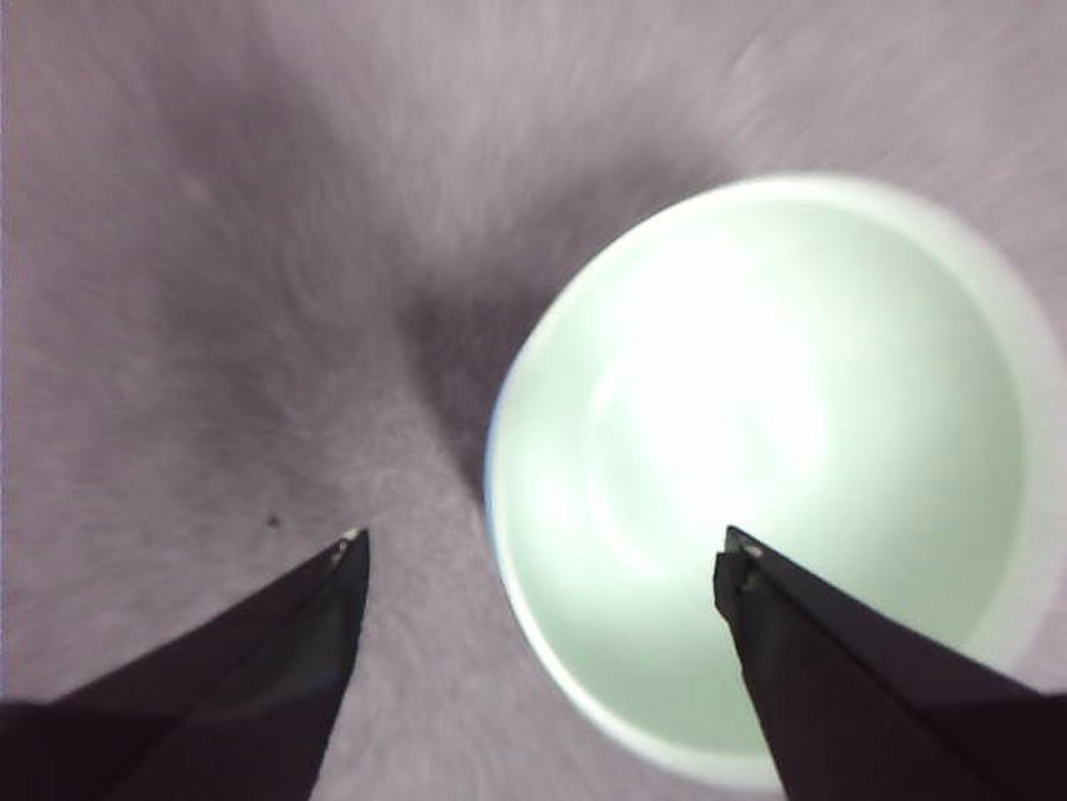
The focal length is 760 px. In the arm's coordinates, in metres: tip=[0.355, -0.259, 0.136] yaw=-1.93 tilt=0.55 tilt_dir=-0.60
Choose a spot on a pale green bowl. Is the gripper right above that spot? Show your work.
Pale green bowl: pixel (802, 362)
Going straight down, the gripper lands at: (511, 566)
Error right in the image ≈ 0.096 m
Error up in the image ≈ 0.062 m
Image right, in the arm's axes = (cos(yaw), sin(yaw)) = (cos(-1.93), sin(-1.93)) = (-0.352, -0.936)
Image up, in the arm's axes = (-sin(yaw), cos(yaw)) = (0.936, -0.352)
Move = error right × image right + error up × image up = 0.096 × (-0.352, -0.936) + 0.062 × (0.936, -0.352) = (0.024, -0.112) m
New position = tip + move = (0.355, -0.259) + (0.024, -0.112) = (0.379, -0.371) m
Distance to move = √(0.024² + (-0.112)²) = 0.115 m
Lined up (within 0.02 m)? 0.115 ≥ 0.02, so no
